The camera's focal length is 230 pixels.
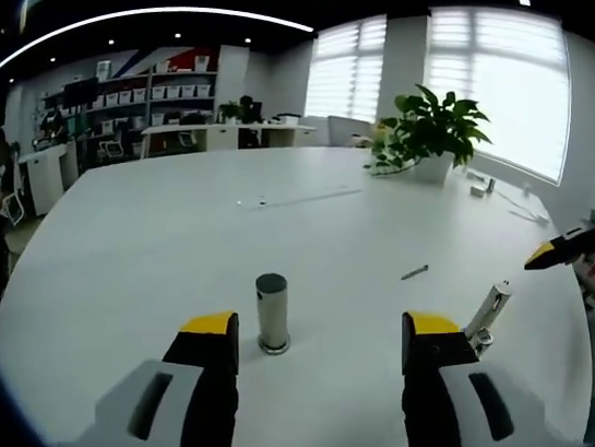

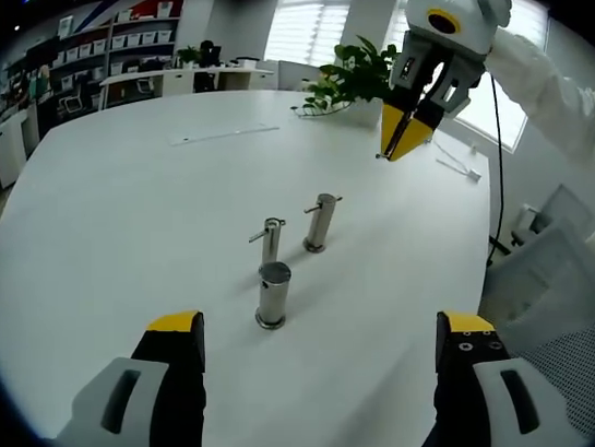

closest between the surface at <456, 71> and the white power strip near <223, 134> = The surface at <456, 71>.
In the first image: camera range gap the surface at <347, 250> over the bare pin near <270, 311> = 6.1 in.
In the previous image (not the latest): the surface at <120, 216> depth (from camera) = 12.3 in.
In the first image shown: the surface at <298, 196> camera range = 18.1 in.
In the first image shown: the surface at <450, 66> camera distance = 65.4 in.
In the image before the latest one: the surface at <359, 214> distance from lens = 15.9 in.
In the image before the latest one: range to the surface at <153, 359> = 5.0 in.
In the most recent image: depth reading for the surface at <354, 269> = 9.7 in.
